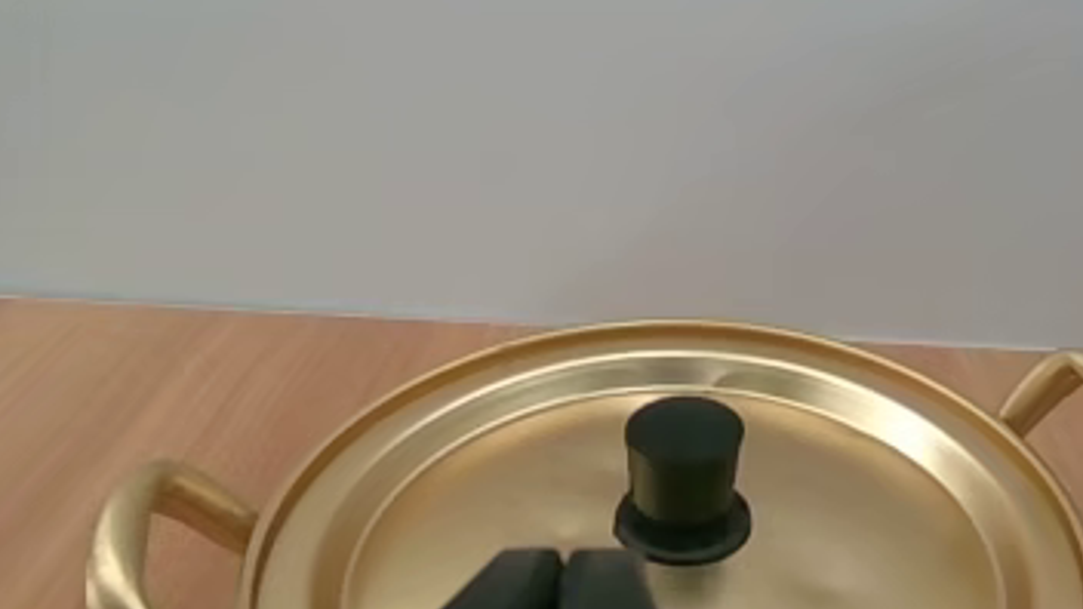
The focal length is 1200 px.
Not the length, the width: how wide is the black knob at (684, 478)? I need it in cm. 2.0 centimetres.
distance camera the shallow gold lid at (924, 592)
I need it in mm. 234 millimetres.
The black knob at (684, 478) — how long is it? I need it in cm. 3.2 centimetres.
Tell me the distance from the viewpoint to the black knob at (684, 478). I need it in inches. 8.8 inches.
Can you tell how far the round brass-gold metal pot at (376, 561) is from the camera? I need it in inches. 9.5 inches.
